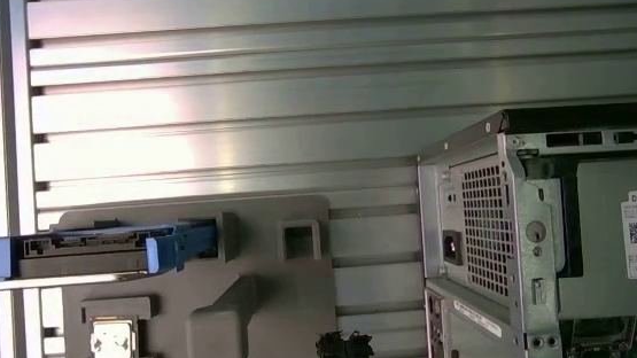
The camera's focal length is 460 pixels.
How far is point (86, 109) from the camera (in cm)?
37.3
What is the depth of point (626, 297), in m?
0.218
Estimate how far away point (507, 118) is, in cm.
20.6
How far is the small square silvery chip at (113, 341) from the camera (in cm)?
35.0
